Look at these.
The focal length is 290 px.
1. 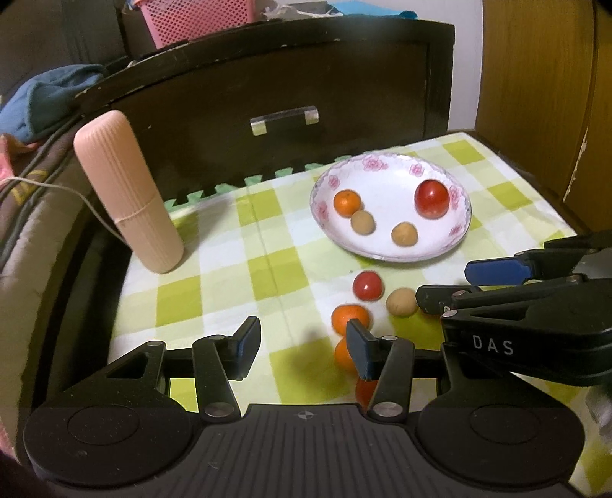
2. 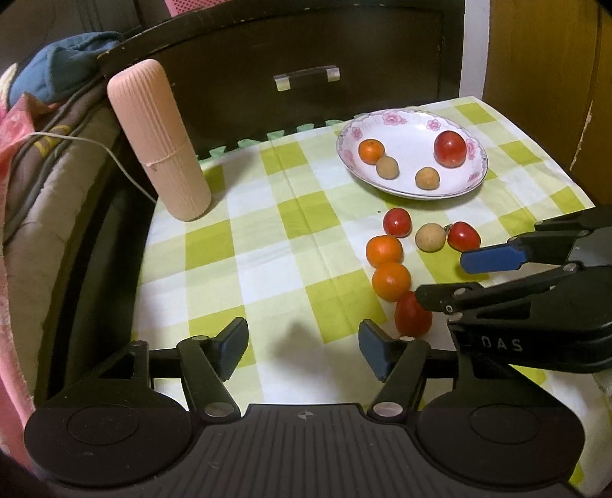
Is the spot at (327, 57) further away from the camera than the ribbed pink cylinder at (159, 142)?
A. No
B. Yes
B
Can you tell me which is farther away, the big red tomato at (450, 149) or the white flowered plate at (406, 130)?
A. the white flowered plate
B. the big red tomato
A
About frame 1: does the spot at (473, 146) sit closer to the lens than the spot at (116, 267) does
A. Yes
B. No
B
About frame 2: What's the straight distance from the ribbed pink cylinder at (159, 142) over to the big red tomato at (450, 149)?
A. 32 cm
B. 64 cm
A
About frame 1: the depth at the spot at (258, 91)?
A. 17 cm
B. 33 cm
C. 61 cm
B
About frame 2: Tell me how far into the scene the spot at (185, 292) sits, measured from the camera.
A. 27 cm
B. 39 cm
A
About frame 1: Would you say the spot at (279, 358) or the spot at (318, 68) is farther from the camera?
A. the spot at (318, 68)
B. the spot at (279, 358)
A
